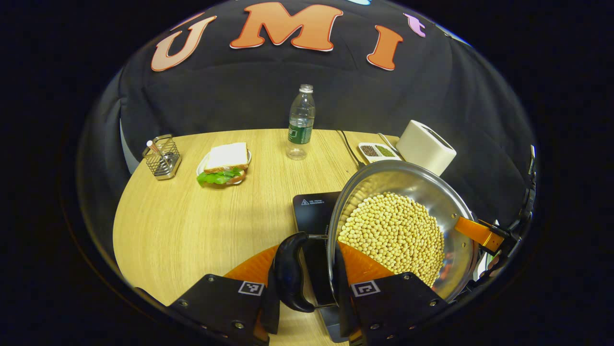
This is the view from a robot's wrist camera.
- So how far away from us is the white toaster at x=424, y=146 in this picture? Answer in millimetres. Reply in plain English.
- The camera is separated from the white toaster at x=424, y=146 by 411mm.
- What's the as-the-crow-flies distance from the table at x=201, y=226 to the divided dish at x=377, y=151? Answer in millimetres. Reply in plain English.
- The actual distance between the table at x=201, y=226 and the divided dish at x=377, y=151 is close to 528mm.
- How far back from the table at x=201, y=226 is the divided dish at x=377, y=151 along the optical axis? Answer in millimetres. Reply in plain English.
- The additional distance from the camera to the divided dish at x=377, y=151, beyond the table at x=201, y=226, is 233mm.
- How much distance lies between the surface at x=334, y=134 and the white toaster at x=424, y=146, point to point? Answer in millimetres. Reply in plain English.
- A straight line from the surface at x=334, y=134 to the white toaster at x=424, y=146 would be 344mm long.
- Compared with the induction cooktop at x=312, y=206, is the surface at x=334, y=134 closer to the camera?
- Nope
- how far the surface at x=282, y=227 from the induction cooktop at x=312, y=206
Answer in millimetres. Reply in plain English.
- The segment joining the surface at x=282, y=227 and the induction cooktop at x=312, y=206 has a length of 70mm.
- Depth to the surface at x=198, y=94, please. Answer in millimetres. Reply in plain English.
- The z-distance from the camera to the surface at x=198, y=94 is 369mm.
